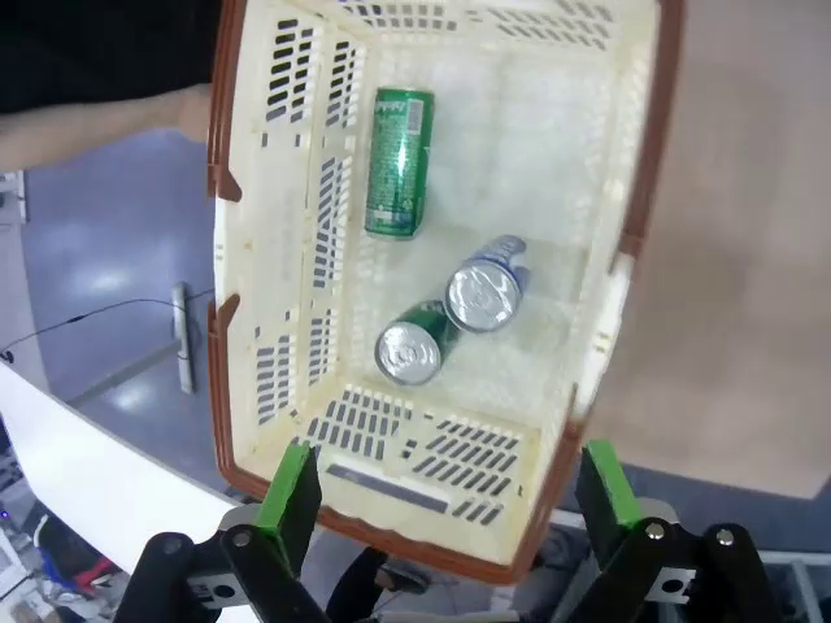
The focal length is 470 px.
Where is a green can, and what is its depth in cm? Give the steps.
Pixel: (396, 161)
Opposite edges: (370, 160), (427, 165)
Size in the image = sqrt((427 - 370)**2 + (165 - 160)**2) = 57 px
True size ~ 4.9 cm
Distance from the camera = focal length * true size / size in the image = 470 * 4.9 / 57 = 40.4 cm
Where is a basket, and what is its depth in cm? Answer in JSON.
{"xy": [292, 234], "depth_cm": 36.3}
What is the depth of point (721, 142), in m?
0.325
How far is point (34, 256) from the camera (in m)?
2.129
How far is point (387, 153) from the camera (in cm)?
37.4
